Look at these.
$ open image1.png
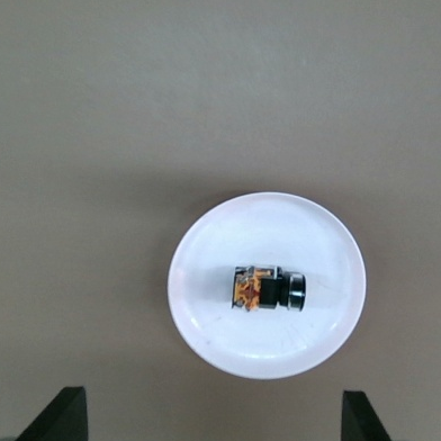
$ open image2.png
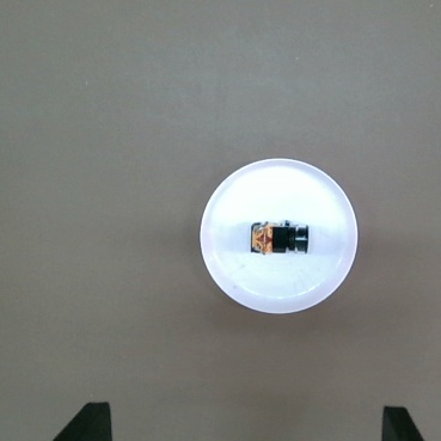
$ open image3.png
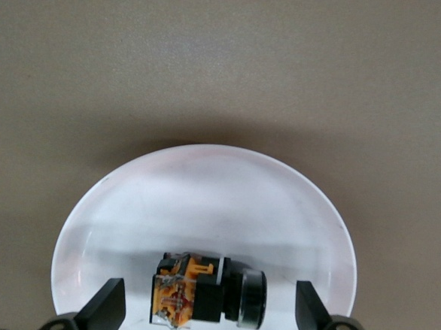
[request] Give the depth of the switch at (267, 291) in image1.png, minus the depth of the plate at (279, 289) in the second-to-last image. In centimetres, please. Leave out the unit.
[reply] -17.8
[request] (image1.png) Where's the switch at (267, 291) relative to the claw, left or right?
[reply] right
